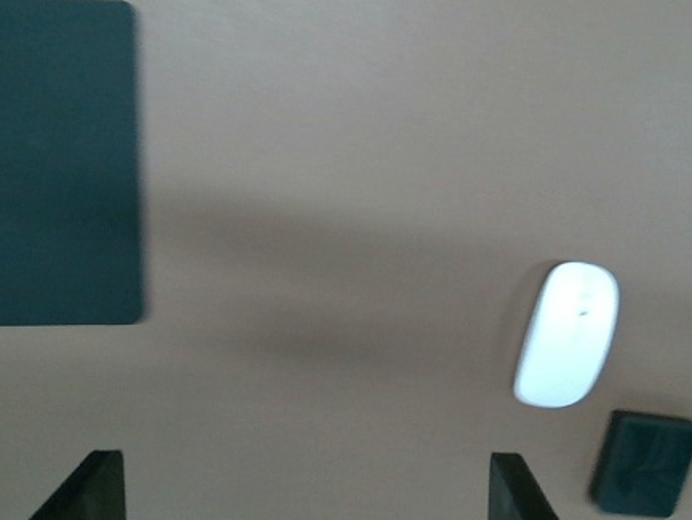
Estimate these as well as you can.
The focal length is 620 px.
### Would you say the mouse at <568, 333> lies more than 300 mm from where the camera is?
yes

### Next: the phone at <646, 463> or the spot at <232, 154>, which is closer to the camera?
spot at <232, 154>

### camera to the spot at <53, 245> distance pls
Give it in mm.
399

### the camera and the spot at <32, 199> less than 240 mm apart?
no

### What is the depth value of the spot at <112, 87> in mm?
378

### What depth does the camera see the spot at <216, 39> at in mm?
380

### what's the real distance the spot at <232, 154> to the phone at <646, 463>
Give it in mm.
401

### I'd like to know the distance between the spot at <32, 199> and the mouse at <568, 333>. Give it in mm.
371

